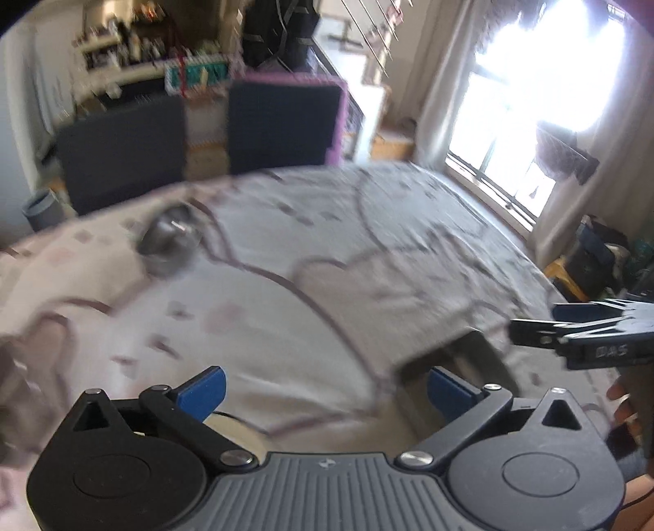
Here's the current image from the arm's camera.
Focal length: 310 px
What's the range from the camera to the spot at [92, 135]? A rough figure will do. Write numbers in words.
fifty-four centimetres

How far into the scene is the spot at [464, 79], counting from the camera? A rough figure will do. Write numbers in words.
one hundred ninety-seven centimetres

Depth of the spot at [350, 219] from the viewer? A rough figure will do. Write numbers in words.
forty-nine centimetres

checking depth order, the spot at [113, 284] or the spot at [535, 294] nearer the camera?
the spot at [113, 284]

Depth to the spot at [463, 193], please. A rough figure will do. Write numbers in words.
two hundred thirty-eight centimetres

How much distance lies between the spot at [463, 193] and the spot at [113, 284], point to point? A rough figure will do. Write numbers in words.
two hundred sixty-nine centimetres

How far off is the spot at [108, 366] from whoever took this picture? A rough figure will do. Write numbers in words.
twenty-six centimetres

